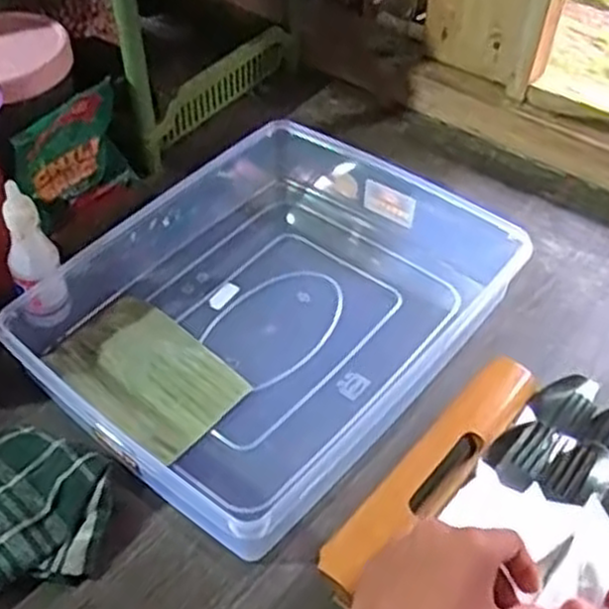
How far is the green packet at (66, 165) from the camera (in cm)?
75.6
